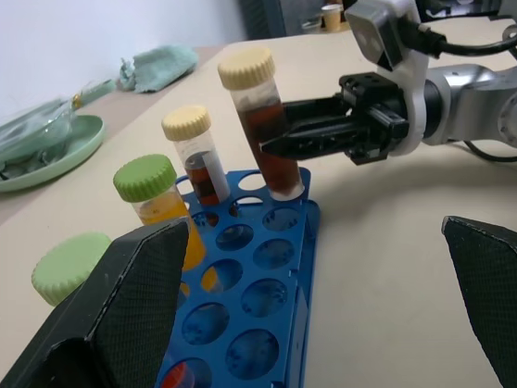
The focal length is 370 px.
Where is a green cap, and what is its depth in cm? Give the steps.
Pixel: (149, 175)
Opposite edges: (118, 191), (171, 165)
Size in the image = √((171 - 118)² + (191 - 165)²) = 59 px
Actual size ≈ 3.2 cm
Distance = focal length · actual size / size in the image = 370 · 3.2 / 59 = 20.1 cm
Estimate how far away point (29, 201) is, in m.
0.462
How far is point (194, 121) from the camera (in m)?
0.251
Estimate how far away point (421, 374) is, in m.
0.199
